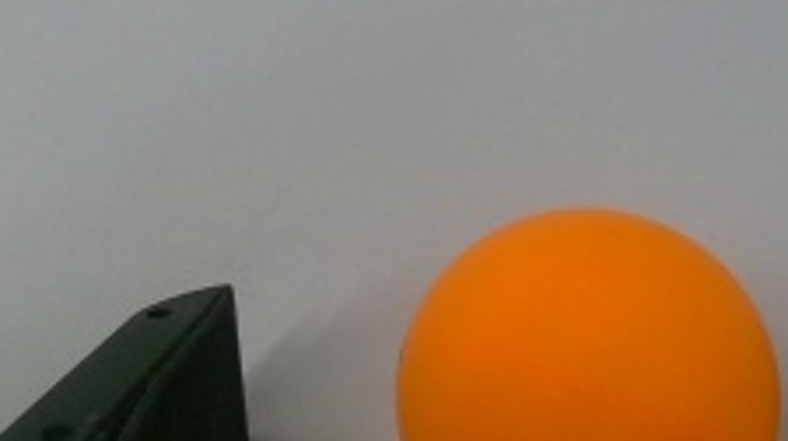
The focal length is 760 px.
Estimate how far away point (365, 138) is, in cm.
12.5
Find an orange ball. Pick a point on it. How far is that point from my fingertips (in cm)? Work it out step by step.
Where the fingertips would meet: pixel (523, 335), depth: about 11.2 cm
Orange ball: pixel (593, 383), depth: about 6.8 cm
Forward = object depth - fingertip depth = 6.8 - 11.2 = -4.4 cm
Right of the fingertips: about 0.3 cm
Down from the fingertips: about 0.4 cm
Distance = sqrt(forward^2 + right^2 + down^2) = sqrt((-4.4)^2 + 0.3^2 + 0.4^2) = 4.4 cm
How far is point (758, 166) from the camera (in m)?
0.12
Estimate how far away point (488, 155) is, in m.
0.12
